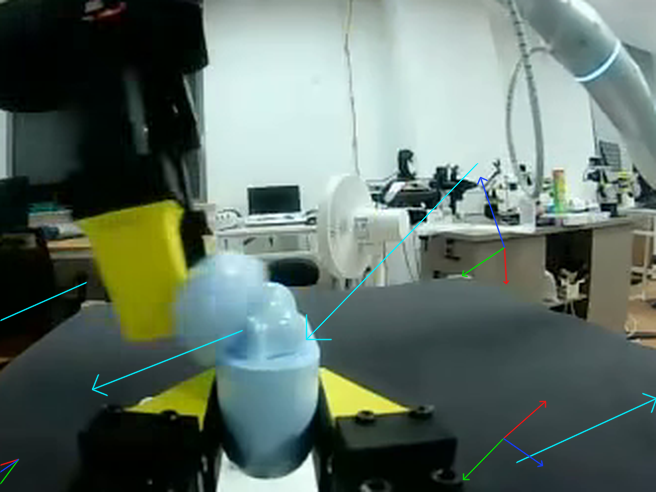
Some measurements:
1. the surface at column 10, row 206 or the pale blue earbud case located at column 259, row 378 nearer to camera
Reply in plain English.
The pale blue earbud case located at column 259, row 378, I think.
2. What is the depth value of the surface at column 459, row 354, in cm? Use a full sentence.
The camera is 40.4 centimeters from the surface at column 459, row 354.
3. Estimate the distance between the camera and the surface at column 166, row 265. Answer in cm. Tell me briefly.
Around 12.8 centimeters.
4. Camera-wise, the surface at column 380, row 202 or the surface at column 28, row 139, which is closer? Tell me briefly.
Should be the surface at column 380, row 202.
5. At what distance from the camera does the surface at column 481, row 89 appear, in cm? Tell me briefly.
Maybe 283.2 centimeters.
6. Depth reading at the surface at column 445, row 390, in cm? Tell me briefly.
33.0 centimeters from the camera.
